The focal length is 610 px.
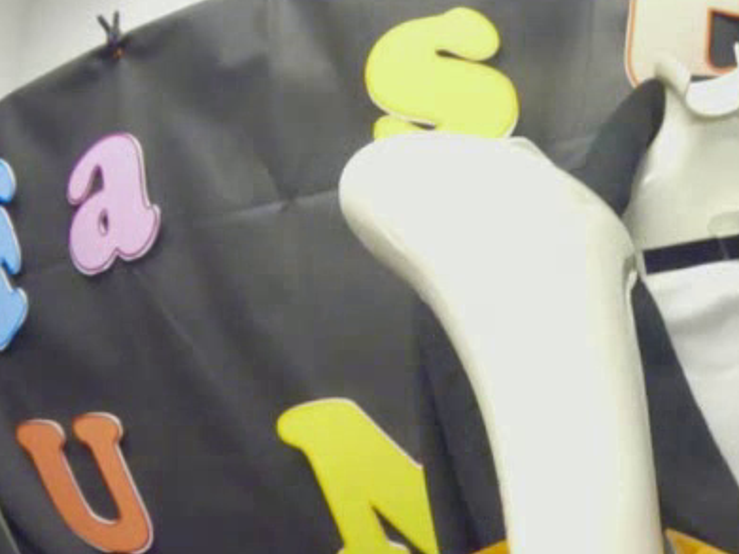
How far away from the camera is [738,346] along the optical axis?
10.51 inches

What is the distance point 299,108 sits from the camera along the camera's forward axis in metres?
0.755

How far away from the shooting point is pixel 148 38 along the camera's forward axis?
2.760 feet

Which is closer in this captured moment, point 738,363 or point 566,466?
point 566,466

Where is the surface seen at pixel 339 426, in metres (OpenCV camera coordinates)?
(-0.047, 0.212, 0.759)

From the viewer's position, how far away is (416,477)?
72.8 centimetres

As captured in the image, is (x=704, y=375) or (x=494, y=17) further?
(x=494, y=17)

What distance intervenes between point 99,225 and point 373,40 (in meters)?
0.505

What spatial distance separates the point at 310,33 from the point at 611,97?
0.408 metres

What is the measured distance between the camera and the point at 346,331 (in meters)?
0.747

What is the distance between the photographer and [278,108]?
30.02 inches

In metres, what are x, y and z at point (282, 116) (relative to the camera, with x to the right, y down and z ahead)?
(-0.125, -0.231, 0.761)

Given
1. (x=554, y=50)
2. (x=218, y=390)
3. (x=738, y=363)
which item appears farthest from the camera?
(x=218, y=390)

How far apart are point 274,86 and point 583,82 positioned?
1.290 feet

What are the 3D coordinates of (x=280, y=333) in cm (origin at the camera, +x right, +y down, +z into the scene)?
(-11.7, 8.0, 77.5)

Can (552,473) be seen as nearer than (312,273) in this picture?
Yes

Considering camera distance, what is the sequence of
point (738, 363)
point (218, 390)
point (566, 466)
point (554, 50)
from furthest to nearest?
point (218, 390)
point (554, 50)
point (738, 363)
point (566, 466)

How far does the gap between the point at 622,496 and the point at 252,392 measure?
73.9 centimetres

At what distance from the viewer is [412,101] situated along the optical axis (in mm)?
712

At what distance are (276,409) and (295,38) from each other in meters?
0.550

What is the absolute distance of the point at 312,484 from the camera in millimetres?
780

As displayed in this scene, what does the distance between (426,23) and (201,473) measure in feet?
2.496

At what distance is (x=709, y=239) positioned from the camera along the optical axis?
0.282 metres
